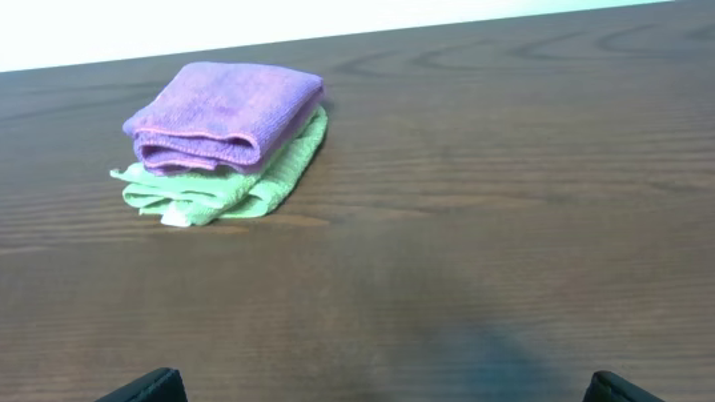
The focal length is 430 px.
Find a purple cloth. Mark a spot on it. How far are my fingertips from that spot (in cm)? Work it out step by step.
Where the fingertips would meet: pixel (375, 393), depth ≈ 9.5 cm
Purple cloth: pixel (231, 111), depth ≈ 31.0 cm
Forward = object depth - fingertip depth = 31.0 - 9.5 = 21.5 cm
Right of the fingertips ≈ -10.6 cm
Down from the fingertips ≈ -12.7 cm
Straight-line distance = √(forward² + right² + down²) = √(21.5² + (-10.6)² + (-12.7)²) = 27.1 cm
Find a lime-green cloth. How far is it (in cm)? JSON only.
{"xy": [195, 197], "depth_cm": 31.0}
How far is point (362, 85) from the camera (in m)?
0.46
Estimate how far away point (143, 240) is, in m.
0.32
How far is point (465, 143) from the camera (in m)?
0.37
